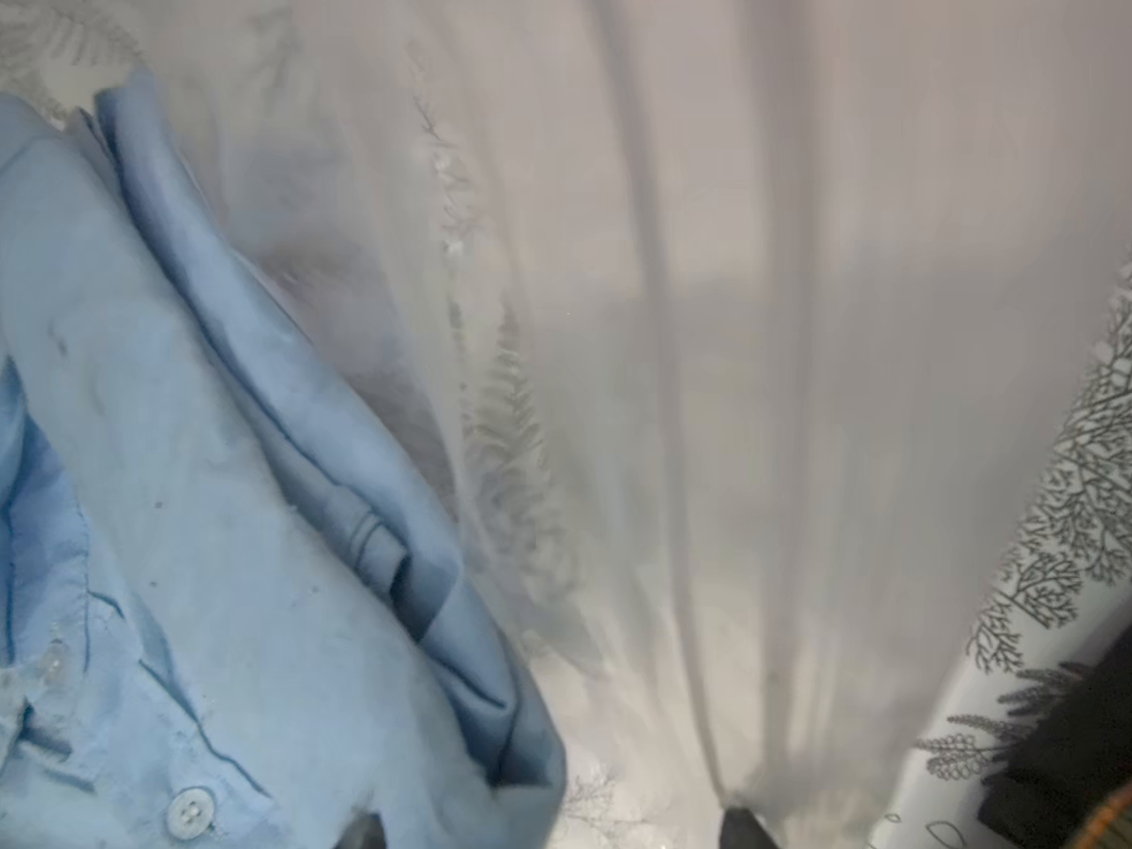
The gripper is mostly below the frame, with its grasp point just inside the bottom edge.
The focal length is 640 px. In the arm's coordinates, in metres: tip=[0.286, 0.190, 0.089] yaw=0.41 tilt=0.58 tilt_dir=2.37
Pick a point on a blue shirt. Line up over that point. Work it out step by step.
Blue shirt: at (80, 486)
Where the gripper would land: (612, 705)
Gap right in the picture ≈ -0.119 m
Gap up in the picture ≈ 0.052 m
Picture right, in the arm's axes = (cos(yaw), sin(yaw)) = (cos(0.41), sin(0.41)) = (0.917, 0.399)
Picture up, in the arm's axes = (-sin(yaw), cos(yaw)) = (-0.399, 0.917)
Move = gap right × picture right + gap up × picture up = -0.119 × (0.917, 0.399) + 0.052 × (-0.399, 0.917) = (-0.130, 0.000) m
New position = tip + move = (0.286, 0.190) + (-0.130, 0.000) = (0.156, 0.190) m
Distance to move = √((-0.130)² + 0.000²) = 0.130 m
Lined up already (within 0.02 m)? 0.130 ≥ 0.02, so no
